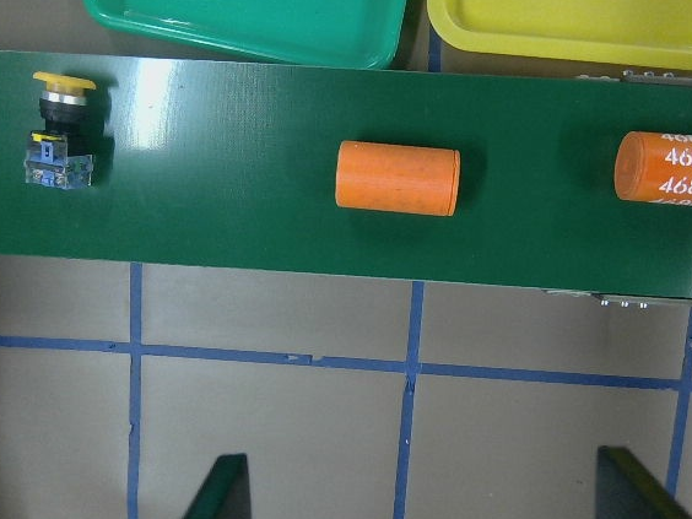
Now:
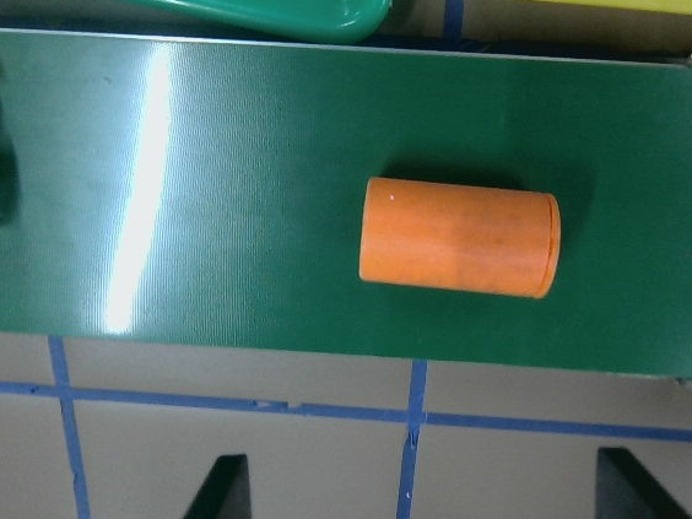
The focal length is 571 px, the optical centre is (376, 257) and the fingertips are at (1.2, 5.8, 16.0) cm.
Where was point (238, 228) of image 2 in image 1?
[258, 185]
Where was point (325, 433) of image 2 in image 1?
[341, 383]
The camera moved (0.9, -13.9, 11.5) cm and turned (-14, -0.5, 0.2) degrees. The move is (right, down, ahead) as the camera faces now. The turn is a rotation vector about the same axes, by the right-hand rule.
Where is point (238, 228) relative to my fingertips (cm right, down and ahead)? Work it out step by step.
Match in image 1: (258, 185)
Lens distortion: small
With the camera's turn undone = (258, 185) rotated by (14, 0.5, -0.2) degrees = (255, 36)
Shift in y = 36 − 228 = -192 px
Pixels from centre = 36 − 257 = -221 px
Depth = (focal length × move down − pixels from centre × move ahead) / shift = (571 × (-13.9) − (-221) × 11.5) / (-192) = (-7936.9 − (-2541.5)) / (-192) = -5395.4 / (-192) = 28.1 cm
Right of the camera = (x − centre x) × depth / focal length = (238 − 376) × 28.1 / 571 = -6.8 cm
Down from the camera = (y − centre y) × depth / focal length = (228 − 257) × 28.1 / 571 = -1.4 cm
Offset = (right, down, depth) − fingertips = (-6.8, -1.4, 28.1) − (1.2, 5.8, 16.0) = (-8.0, -7.2, 12.1) cm
Would the fingertips close on that exact spot? no
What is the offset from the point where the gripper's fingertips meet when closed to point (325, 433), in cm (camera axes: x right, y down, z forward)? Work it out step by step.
Match in image 1: (341, 383)
Lens distortion: small
With the camera's turn undone = (341, 383) rotated by (14, 0.5, -0.2) degrees = (347, 242)
Shift in y = 242 − 433 = -191 px
Pixels from centre = 242 − 257 = -15 px
Depth = (focal length × move down − pixels from centre × move ahead) / shift = (571 × (-13.9) − (-15) × 11.5) / (-191) = (-7936.9 − (-172.5)) / (-191) = -7764.4 / (-191) = 40.7 cm
Right of the camera = (x − centre x) × depth / focal length = (325 − 376) × 40.7 / 571 = -3.6 cm
Down from the camera = (y − centre y) × depth / focal length = (433 − 257) × 40.7 / 571 = 12.5 cm
Offset = (right, down, depth) − fingertips = (-3.6, 12.5, 40.7) − (1.2, 5.8, 16.0) = (-4.8, 6.7, 24.7) cm
Would the fingertips close on that exact spot? no
